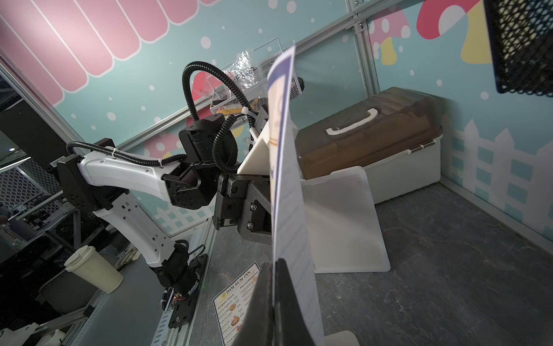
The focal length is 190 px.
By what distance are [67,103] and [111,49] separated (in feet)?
0.803

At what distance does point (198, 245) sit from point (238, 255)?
8.80 inches

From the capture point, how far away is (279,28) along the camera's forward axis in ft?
1.974

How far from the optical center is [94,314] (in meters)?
0.699

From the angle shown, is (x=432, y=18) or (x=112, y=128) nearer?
(x=432, y=18)

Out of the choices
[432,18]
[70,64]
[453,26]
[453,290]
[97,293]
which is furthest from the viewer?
[97,293]

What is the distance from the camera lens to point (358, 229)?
38.0 cm

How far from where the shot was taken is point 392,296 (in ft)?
1.180

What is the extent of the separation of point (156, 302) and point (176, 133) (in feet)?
1.726

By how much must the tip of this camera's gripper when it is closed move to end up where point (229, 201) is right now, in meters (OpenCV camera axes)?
(-0.049, -0.014, 0.128)

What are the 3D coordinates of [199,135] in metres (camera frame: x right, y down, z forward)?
(-0.101, -0.041, 0.268)

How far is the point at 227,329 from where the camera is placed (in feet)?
1.467

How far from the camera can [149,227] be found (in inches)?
18.55

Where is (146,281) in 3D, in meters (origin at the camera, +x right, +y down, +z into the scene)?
(-0.467, 0.394, 0.720)

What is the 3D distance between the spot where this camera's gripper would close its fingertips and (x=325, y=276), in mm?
411

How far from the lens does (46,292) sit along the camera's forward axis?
883mm

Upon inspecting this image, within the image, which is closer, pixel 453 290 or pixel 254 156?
pixel 254 156

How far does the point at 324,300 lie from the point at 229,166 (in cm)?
34.0

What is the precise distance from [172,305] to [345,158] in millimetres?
634

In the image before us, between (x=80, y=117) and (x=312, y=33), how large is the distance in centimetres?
83.0

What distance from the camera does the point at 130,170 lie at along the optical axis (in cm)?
35.0

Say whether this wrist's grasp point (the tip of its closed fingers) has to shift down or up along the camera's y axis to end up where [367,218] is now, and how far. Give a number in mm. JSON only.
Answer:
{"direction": "down", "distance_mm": 38}

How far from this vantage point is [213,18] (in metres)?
0.581

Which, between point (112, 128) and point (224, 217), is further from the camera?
point (112, 128)

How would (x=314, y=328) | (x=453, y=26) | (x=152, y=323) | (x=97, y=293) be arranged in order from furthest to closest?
(x=97, y=293) → (x=152, y=323) → (x=453, y=26) → (x=314, y=328)

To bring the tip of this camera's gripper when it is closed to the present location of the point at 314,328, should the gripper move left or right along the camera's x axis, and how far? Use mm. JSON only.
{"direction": "right", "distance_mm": 23}

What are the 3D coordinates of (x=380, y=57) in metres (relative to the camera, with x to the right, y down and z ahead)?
(0.334, -0.316, 0.597)
